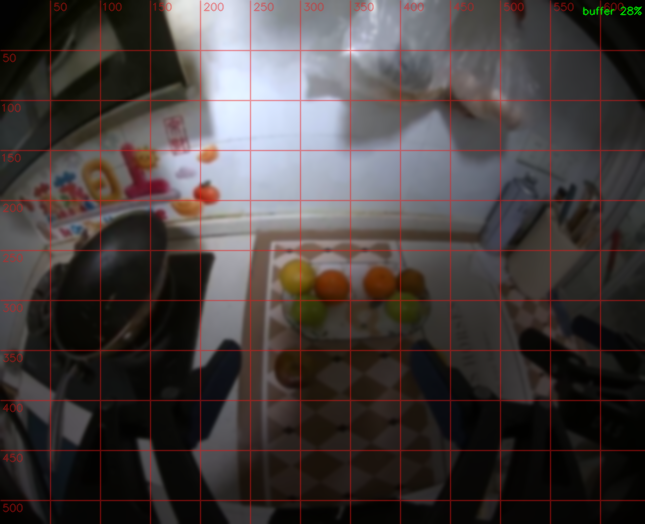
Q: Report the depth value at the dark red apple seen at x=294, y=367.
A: Approx. 33.0 cm
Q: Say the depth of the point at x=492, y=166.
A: Approx. 43.0 cm
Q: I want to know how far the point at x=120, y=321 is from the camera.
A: Approx. 34.1 cm
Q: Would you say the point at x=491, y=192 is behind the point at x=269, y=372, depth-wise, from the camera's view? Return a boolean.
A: True
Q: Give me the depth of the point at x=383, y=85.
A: Approx. 27.2 cm
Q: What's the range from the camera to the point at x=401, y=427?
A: Approx. 32.6 cm
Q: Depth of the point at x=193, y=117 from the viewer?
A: Approx. 32.4 cm
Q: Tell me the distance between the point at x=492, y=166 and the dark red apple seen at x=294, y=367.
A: Approx. 58.1 cm
